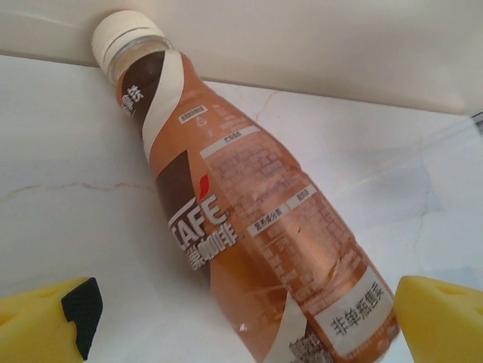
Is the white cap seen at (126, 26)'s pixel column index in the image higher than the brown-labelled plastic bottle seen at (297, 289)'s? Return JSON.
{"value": "no"}
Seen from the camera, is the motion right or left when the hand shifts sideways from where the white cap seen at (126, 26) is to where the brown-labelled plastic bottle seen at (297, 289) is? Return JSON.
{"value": "right"}
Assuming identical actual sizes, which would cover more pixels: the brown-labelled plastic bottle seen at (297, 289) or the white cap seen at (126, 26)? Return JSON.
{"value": "the brown-labelled plastic bottle"}
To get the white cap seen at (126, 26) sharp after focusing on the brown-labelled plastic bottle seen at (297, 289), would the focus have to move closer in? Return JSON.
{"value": "no"}
